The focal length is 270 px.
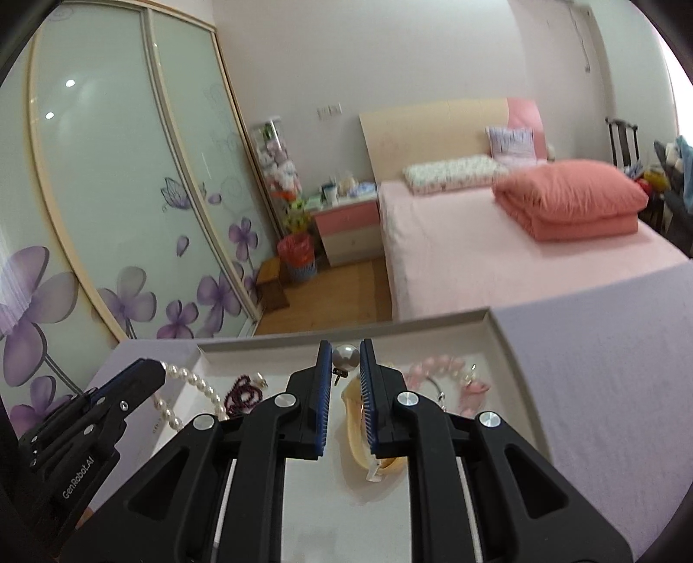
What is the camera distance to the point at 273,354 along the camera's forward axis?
271mm

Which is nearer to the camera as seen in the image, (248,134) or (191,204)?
(191,204)

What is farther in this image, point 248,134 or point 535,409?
point 248,134

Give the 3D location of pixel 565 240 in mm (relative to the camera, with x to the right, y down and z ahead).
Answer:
(880, -166, 801)

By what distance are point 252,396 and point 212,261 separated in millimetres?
1303

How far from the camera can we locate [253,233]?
1795 mm

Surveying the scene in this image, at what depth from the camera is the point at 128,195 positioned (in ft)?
2.597

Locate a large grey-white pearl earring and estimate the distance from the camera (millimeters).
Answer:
(345, 356), 126 millimeters

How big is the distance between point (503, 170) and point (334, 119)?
1245mm

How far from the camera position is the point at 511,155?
4.968 ft

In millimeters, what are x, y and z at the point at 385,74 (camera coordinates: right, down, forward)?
(287, -1514, 1510)

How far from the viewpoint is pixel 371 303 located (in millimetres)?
1529

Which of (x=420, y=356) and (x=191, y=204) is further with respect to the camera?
(x=191, y=204)

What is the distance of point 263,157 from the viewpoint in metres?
1.719

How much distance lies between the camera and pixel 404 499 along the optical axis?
130 mm

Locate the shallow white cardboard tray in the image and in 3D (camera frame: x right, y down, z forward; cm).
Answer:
[498,323], at (13.0, 3.6, 20.0)

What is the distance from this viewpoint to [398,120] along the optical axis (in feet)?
5.390

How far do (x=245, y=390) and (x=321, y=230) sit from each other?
5.497 feet

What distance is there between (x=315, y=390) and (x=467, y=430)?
1.99 inches
